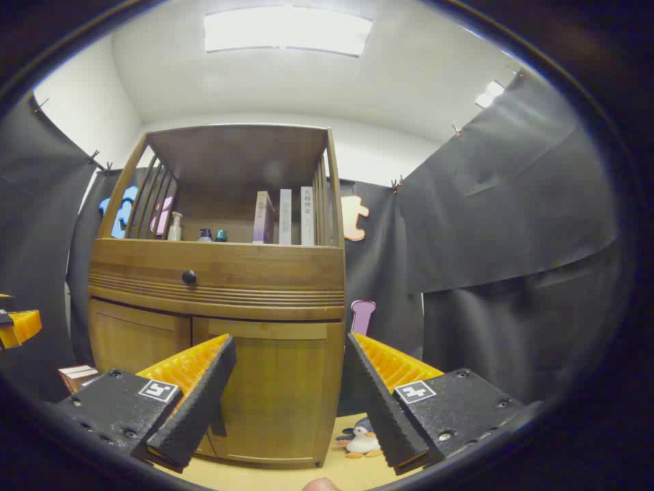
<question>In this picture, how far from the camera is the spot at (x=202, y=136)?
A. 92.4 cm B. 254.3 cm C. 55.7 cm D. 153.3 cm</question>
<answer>C. 55.7 cm</answer>
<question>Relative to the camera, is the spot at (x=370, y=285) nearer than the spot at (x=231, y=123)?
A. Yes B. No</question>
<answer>B. No</answer>
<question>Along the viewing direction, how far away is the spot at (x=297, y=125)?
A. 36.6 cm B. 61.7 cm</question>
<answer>B. 61.7 cm</answer>
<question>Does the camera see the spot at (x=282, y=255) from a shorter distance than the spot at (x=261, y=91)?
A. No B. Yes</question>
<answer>B. Yes</answer>
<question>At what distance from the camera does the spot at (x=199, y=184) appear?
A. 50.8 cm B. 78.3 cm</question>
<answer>B. 78.3 cm</answer>
